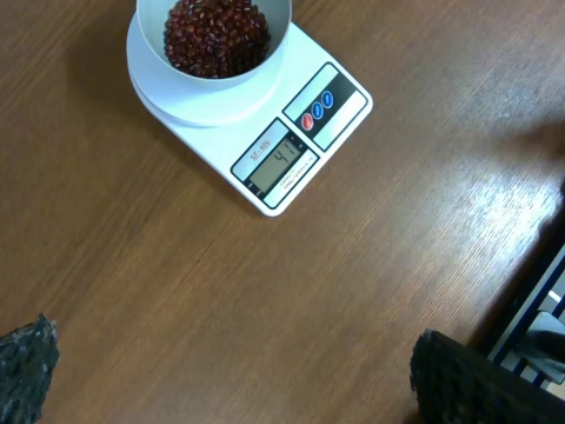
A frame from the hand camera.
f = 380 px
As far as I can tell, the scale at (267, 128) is 13.8 inches from the camera.
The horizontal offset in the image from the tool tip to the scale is 1.0 inches right.
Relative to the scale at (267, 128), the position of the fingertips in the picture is lower.
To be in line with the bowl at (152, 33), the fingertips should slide 2.9 inches left.
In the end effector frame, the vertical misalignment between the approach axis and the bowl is 2.6 inches up.
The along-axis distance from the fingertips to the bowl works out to 10.9 inches.
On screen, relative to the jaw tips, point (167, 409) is lower.
